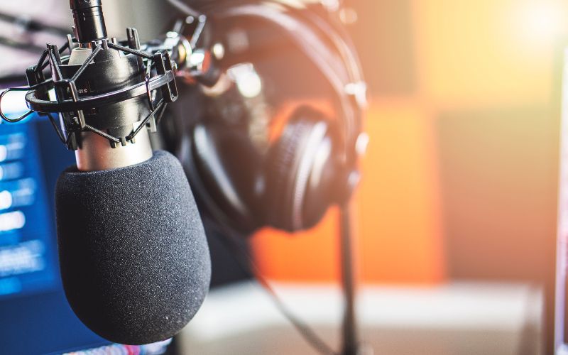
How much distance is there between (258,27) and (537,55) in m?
0.66

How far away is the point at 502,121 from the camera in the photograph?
1.08m

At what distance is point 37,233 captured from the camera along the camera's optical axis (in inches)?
27.4

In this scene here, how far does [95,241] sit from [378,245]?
964 millimetres

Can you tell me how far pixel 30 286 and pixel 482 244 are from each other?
88 centimetres

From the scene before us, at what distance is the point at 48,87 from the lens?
0.35 metres

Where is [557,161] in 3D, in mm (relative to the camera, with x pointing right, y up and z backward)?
(305, 18, -588)

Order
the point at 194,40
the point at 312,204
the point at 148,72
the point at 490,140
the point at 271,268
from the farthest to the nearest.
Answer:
the point at 271,268 → the point at 490,140 → the point at 312,204 → the point at 194,40 → the point at 148,72

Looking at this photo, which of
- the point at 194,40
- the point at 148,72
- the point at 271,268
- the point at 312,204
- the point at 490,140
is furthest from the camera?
the point at 271,268

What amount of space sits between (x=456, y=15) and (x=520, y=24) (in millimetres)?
121

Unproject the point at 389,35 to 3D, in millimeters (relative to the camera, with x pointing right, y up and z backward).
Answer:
(220, 297, -1102)

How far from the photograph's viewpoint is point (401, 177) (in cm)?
119

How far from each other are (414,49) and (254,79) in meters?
0.53

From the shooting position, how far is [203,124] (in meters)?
0.70

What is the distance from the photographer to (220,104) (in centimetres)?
70

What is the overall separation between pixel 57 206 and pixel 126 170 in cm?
6

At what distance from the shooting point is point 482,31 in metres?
1.05

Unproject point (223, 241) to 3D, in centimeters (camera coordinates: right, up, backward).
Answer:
(-9, -10, -81)

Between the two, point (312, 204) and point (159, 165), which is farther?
point (312, 204)

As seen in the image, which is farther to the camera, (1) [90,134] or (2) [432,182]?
(2) [432,182]

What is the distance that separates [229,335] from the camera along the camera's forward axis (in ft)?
3.46

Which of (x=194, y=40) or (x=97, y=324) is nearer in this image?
(x=97, y=324)

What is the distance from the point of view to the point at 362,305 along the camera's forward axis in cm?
111
